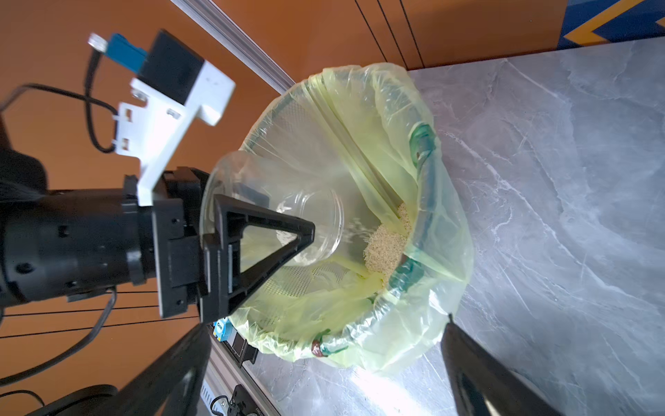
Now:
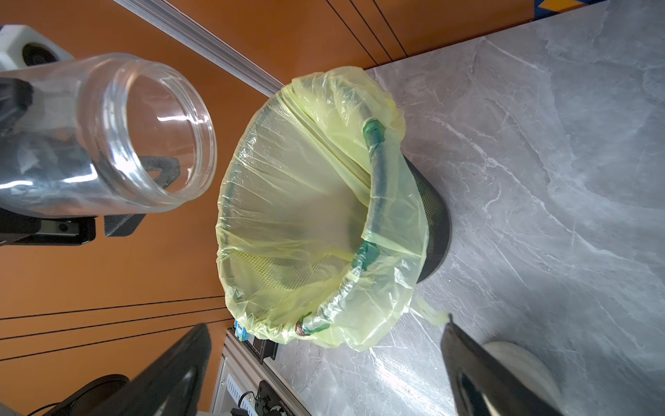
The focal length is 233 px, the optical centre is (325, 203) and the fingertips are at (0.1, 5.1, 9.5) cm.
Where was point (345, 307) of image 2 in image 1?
[377, 331]
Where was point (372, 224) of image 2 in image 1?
[420, 240]
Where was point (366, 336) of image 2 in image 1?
[388, 362]
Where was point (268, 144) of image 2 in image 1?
[282, 136]
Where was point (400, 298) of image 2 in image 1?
[433, 324]
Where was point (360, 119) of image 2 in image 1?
[407, 121]
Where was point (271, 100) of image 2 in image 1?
[295, 88]
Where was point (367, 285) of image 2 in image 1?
[402, 308]
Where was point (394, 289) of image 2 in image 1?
[426, 313]
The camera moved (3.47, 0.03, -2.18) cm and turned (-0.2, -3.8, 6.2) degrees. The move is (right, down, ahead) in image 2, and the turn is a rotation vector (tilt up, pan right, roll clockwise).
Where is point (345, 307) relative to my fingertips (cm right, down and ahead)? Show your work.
Match in image 1: (377, 331)
Lens distortion: small
Without the rotation = (377, 331) rotated by (0.2, 3.8, -6.2) degrees = (407, 325)
Disparity in x = 407 - 345 = 62 px
Pixels from centre = 407 - 325 = 82 px
Depth = (focal length * move right - pixels from centre * move ahead) / disparity = (233 * 3.47 - 82 * (-2.18)) / 62 = (808.51 - (-178.76)) / 62 = 987.27 / 62 = 15.9 cm
Right of the camera ≈ 1.3 cm
Down from the camera ≈ 6.6 cm
Offset = (right, down, depth) - fingertips = (1.3, 6.6, 15.9) - (0.1, 5.1, 9.5) = (1.2, 1.5, 6.4) cm
Is that point where the fingertips would close? no
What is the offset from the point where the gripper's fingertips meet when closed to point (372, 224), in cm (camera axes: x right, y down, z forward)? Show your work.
Match in image 1: (420, 240)
Lens distortion: small
Without the rotation = (420, 240) rotated by (0.2, 3.8, -6.2) degrees = (442, 229)
Disparity in x = 442 - 372 = 70 px
Pixels from centre = 442 - 325 = 117 px
Depth = (focal length * move right - pixels from centre * move ahead) / disparity = (233 * 3.47 - 117 * (-2.18)) / 70 = (808.51 - (-255.06)) / 70 = 1063.57 / 70 = 15.2 cm
Right of the camera = (x - centre x) * depth / focal length = (372 - 325) * 15.2 / 233 = 3.1 cm
Down from the camera = (y - centre y) * depth / focal length = (224 - 203) * 15.2 / 233 = 1.4 cm
Offset = (right, down, depth) - fingertips = (3.1, 1.4, 15.2) - (0.1, 5.1, 9.5) = (3.0, -3.7, 5.7) cm
Is that point where the fingertips would close? no
